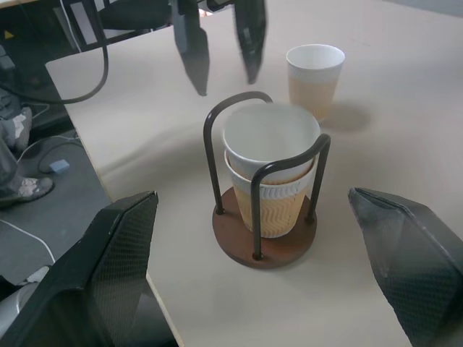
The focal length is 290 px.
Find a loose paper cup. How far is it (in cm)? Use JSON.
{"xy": [314, 78], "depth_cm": 35.0}
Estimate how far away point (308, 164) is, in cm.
20.1
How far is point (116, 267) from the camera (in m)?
0.07
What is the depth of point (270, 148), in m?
0.22
